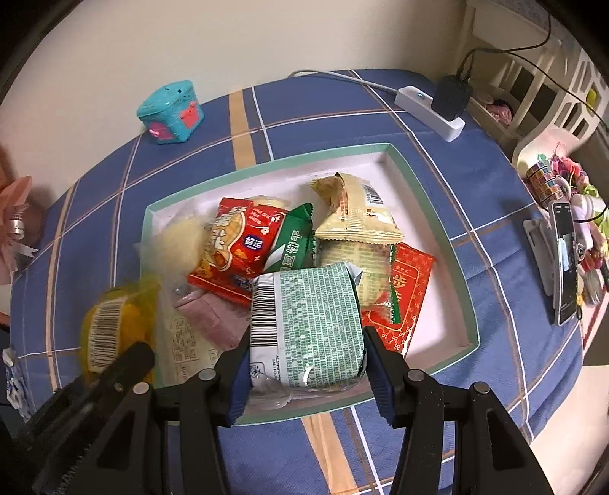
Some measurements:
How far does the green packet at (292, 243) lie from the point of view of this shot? about 0.175 m
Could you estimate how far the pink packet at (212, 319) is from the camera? about 0.161 m
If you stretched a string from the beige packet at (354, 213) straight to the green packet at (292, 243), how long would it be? about 0.051 m
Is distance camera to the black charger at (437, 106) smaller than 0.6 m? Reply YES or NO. YES
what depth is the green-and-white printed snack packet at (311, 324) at about 0.100 m
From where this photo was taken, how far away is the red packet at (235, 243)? about 0.166 m
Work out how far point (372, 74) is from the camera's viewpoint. about 0.334 m
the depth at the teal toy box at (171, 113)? about 0.233 m
